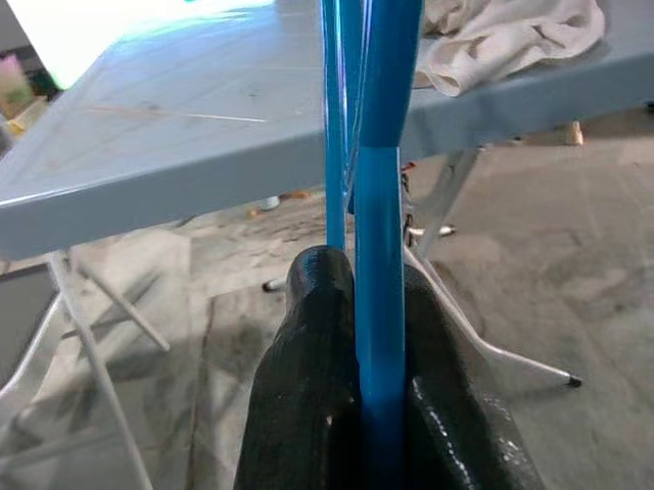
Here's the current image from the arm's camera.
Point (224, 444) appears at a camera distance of 88cm.
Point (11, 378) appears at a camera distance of 56cm.
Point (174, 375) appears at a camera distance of 103cm.
